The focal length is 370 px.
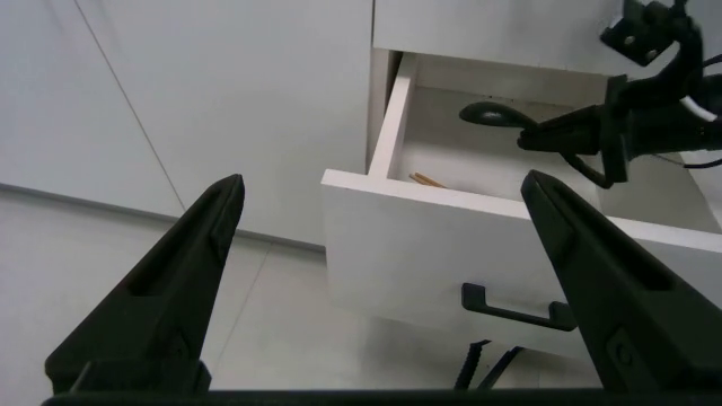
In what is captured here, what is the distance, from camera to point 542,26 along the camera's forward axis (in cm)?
36.7

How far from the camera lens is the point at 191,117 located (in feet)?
1.82

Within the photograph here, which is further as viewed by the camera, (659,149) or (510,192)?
(510,192)

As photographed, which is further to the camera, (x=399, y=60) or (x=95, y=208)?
(x=95, y=208)

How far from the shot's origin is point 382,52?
0.42 meters

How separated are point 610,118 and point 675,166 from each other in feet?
0.53

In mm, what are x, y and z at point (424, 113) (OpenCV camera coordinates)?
(114, -163, 615)

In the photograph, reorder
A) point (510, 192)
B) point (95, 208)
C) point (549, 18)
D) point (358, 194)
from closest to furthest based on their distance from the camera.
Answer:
1. point (358, 194)
2. point (549, 18)
3. point (510, 192)
4. point (95, 208)

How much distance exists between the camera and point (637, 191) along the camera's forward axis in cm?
43.2

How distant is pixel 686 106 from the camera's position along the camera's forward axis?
25.8 cm

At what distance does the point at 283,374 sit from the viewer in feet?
2.32

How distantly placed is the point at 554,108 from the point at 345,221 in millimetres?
510

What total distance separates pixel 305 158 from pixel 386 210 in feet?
1.07

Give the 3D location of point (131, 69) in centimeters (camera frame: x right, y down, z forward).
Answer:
(-31.4, -19.8, 51.0)

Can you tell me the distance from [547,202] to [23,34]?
69.4 centimetres

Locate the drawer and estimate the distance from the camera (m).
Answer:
(451, 226), 0.263 m

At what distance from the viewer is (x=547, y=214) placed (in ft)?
0.37

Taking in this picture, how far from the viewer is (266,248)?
33.69 inches
